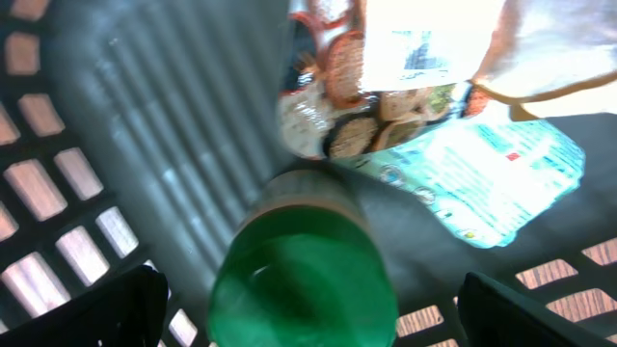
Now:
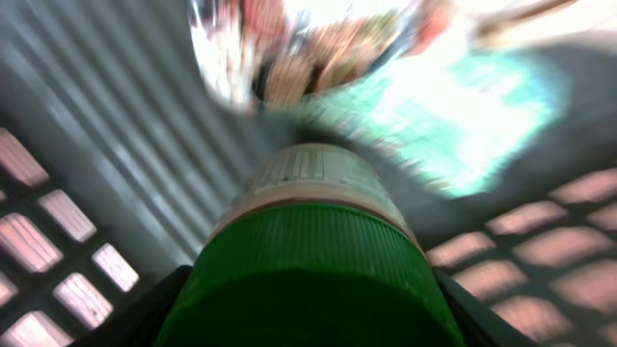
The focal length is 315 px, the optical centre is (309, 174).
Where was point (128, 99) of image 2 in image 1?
[184, 129]
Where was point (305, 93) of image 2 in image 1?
[362, 153]
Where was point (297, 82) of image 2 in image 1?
[358, 144]
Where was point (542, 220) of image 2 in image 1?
[551, 277]
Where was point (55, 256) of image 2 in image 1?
[104, 268]
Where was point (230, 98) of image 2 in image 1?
[299, 150]
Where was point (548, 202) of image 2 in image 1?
[561, 262]
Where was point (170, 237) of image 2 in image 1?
[201, 257]
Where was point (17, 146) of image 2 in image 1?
[83, 162]
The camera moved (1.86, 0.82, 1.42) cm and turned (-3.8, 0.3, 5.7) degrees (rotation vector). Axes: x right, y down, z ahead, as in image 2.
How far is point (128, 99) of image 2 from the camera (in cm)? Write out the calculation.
Same point in image 1: (184, 129)
Lens distortion: small
With the camera's turn undone = (184, 129) rotated by (3.8, -0.3, -5.7) degrees = (176, 120)
Shift in x = 176 - 128 = 48 px
Pixels from centre = 176 - 309 = -133 px
Depth = (focal length * move right - pixels from centre * move ahead) / shift = (315 * 1.86 - (-133) * 1.42) / 48 = (585.9 - (-188.86)) / 48 = 774.76 / 48 = 16.1 cm
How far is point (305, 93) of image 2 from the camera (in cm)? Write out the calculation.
Same point in image 1: (362, 153)
Lens distortion: small
With the camera's turn undone = (362, 153) rotated by (3.8, -0.3, -5.7) degrees = (357, 127)
Shift in x = 357 - 305 = 52 px
Pixels from centre = 357 - 309 = 48 px
Depth = (focal length * move right - pixels from centre * move ahead) / shift = (315 * 1.86 - 48 * 1.42) / 52 = (585.9 - 68.16) / 52 = 517.74 / 52 = 10.0 cm
